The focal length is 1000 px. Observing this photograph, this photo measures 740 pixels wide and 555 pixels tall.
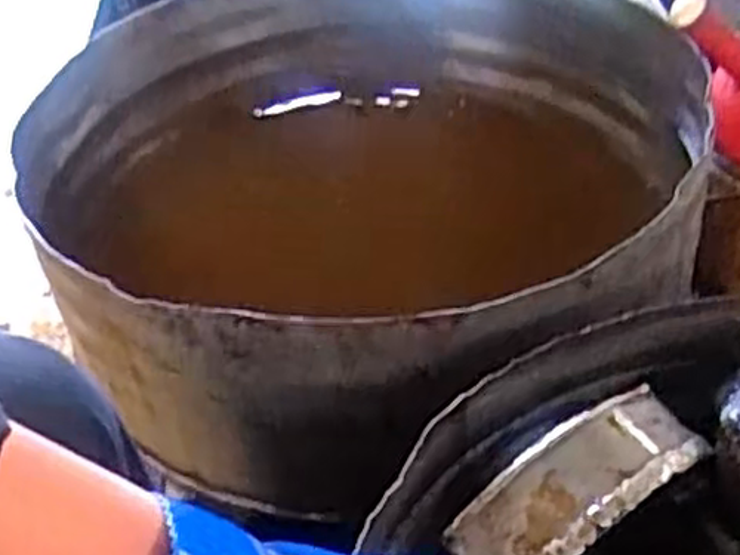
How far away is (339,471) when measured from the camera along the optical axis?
0.69 meters

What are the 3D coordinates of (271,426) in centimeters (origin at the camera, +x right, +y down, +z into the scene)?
(-6.6, 10.1, 68.4)

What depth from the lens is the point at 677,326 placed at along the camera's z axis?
619 mm

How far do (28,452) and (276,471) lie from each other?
367 mm

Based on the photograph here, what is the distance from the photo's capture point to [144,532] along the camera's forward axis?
36.1cm

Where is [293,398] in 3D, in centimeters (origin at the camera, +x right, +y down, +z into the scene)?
(-5.0, 8.0, 66.4)

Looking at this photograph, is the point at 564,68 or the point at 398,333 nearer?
the point at 398,333

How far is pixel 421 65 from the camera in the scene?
1.03m

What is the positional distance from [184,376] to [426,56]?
49.8 centimetres

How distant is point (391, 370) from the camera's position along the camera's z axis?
64.5 cm

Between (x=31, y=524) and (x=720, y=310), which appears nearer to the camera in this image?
(x=31, y=524)

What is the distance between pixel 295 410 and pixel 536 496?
20.4cm

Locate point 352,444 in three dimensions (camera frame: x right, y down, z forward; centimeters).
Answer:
(-1.1, 11.2, 67.4)

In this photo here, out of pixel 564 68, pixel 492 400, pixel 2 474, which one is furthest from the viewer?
pixel 564 68

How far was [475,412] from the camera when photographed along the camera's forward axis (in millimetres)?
588

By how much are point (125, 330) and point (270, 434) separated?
0.12m

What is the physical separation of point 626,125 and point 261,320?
52.3 centimetres

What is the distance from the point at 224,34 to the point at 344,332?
1.623 ft

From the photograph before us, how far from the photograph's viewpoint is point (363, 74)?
1046mm

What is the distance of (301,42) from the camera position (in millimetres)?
1028

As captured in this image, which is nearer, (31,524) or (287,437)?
(31,524)

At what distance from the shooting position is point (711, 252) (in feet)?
3.27

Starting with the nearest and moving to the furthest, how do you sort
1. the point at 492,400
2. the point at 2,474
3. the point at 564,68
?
the point at 2,474 → the point at 492,400 → the point at 564,68
